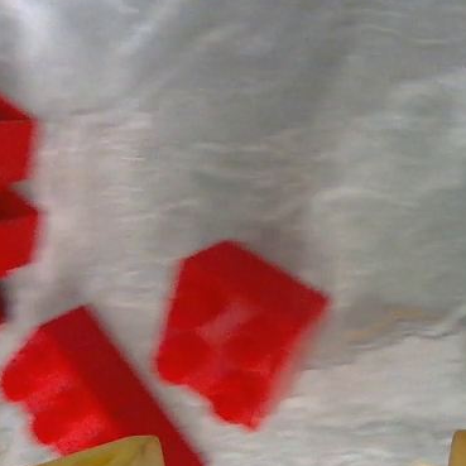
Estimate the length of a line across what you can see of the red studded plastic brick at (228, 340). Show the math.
Real span ≈ 3.4 cm
Edges: (201, 394), (267, 263)
Apparent span = sqrt((267 - 201)^2 + (394 - 263)^2) = 147 px
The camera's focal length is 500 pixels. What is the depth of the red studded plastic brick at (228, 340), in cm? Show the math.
Distance from the camera = focal length * real span / apparent span = 500 * 3.4 / 147 = 11.6 cm
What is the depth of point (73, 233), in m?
0.146
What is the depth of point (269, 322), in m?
0.105
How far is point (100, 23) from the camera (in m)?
0.120
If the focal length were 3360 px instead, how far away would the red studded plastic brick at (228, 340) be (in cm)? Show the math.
Distance from the camera = focal length * real span / apparent span = 3360 * 3.4 / 147 = 77.7 cm
